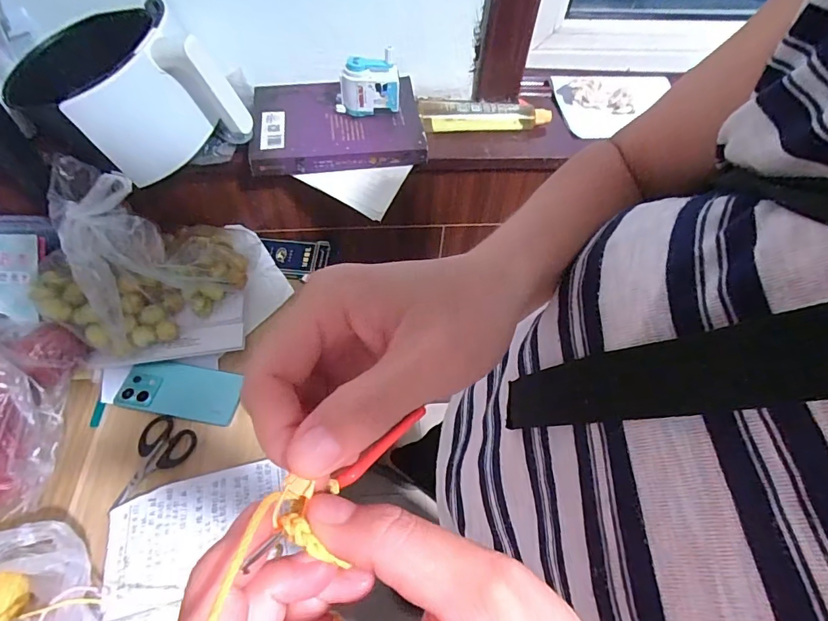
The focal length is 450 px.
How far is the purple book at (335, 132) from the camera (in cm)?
65.0
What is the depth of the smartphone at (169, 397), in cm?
61.1
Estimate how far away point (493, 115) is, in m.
0.656
